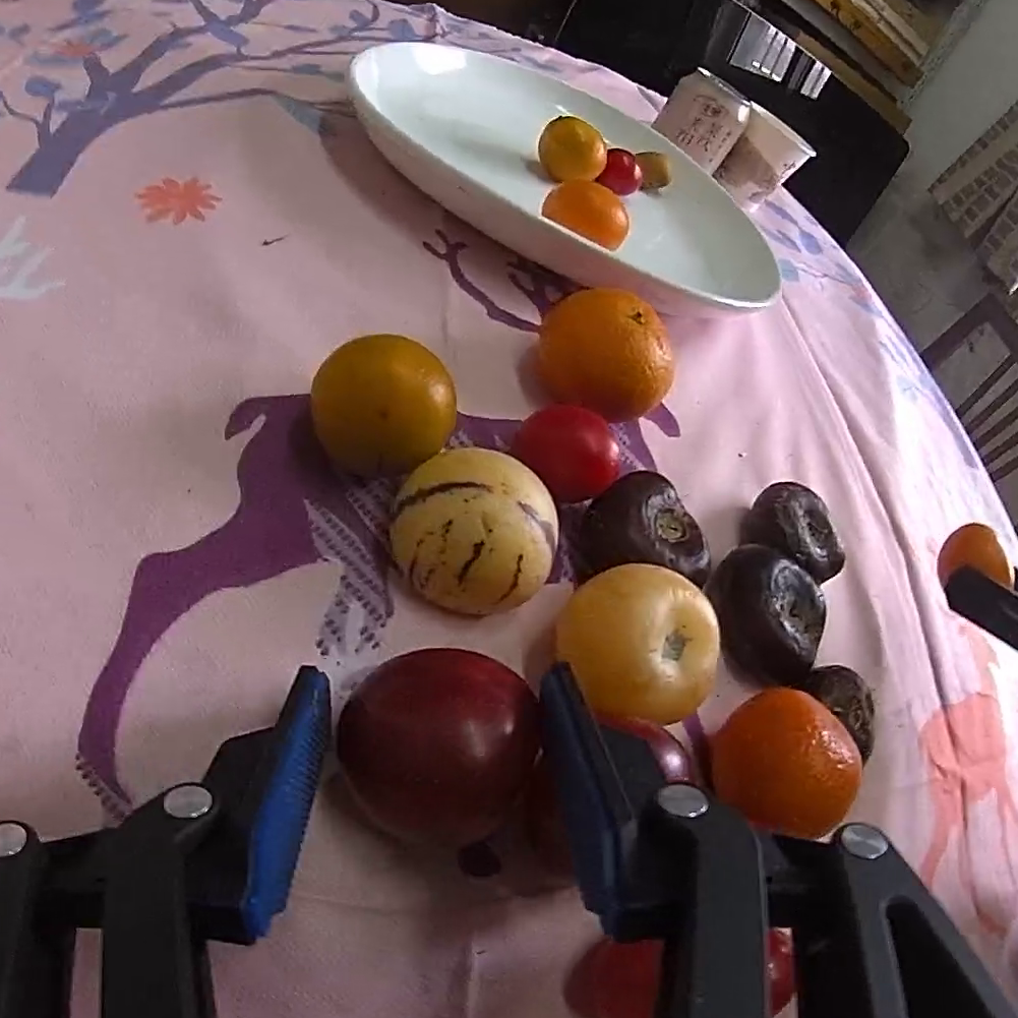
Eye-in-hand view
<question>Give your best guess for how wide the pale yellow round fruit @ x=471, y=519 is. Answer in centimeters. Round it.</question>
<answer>4 cm</answer>
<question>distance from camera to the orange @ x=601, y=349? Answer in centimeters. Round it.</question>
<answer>18 cm</answer>
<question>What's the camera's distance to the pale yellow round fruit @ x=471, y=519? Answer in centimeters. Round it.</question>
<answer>14 cm</answer>
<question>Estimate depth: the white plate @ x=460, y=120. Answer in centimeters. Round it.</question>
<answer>31 cm</answer>
